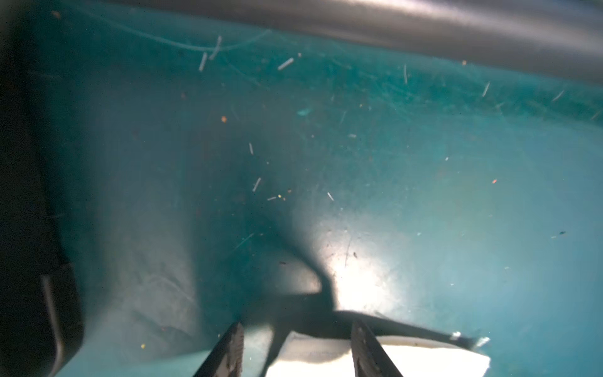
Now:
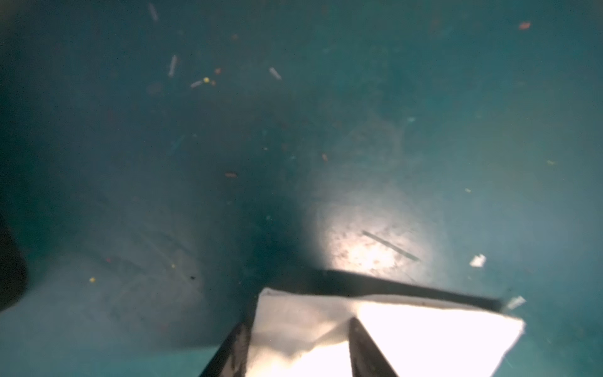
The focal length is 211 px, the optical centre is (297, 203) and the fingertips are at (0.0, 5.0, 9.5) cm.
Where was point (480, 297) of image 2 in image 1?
[457, 336]
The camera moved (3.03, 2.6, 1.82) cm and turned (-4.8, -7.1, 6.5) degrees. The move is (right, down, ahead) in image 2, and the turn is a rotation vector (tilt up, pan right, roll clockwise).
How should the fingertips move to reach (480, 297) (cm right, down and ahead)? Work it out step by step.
Same point in image 1: (457, 336)
Lens distortion: small, but non-square pixels can throw off triangulation
Depth by eye ≈ 10.2 cm
Right of the camera ≈ 8.9 cm
Down from the camera ≈ 4.2 cm
From the fingertips = (right, down, depth) − fingertips = (8.9, 4.2, 10.2) − (0.0, 5.0, 9.5) = (8.9, -0.8, 0.7) cm
Would closing now pinch that exact spot? no
